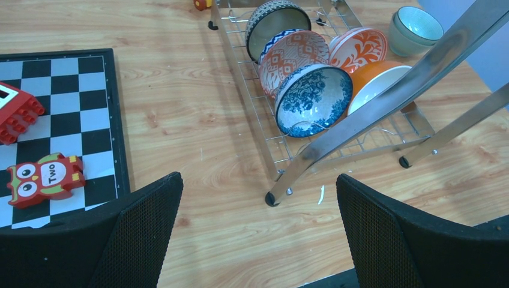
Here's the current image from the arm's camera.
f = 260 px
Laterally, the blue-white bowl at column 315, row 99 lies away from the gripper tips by 9 centimetres right.
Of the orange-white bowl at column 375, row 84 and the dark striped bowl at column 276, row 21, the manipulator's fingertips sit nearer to the orange-white bowl.
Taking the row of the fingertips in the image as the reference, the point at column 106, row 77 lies above it.
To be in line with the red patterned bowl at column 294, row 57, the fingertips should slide 5 centimetres right.
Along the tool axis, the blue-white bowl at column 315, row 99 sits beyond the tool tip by 24 centimetres.
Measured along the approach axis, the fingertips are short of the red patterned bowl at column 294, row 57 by 28 centimetres.
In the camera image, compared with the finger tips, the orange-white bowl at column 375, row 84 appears higher.
